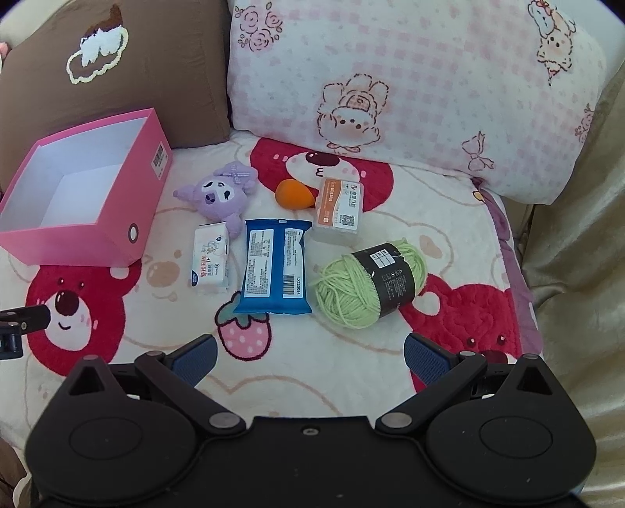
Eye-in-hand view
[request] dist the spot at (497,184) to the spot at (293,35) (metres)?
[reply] The distance is about 0.405 m.
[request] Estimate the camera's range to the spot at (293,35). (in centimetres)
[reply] That's 28.5 cm.
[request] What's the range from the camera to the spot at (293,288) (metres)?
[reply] Somewhere near 0.317 m.
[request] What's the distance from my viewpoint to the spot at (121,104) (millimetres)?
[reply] 327 mm, roughly.
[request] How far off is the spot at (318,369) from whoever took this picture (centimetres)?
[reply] It's roughly 29.5 cm from the lens.
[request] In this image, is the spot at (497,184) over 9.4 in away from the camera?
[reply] Yes.
